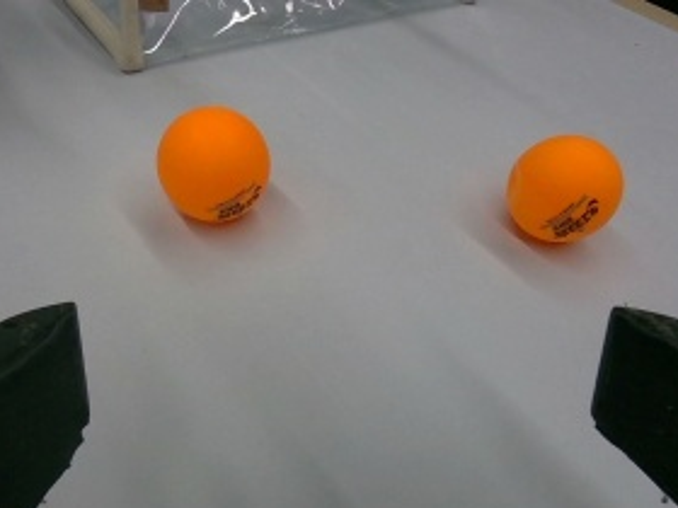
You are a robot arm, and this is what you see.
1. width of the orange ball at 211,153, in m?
0.04 metres
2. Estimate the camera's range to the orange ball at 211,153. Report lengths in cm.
17 centimetres
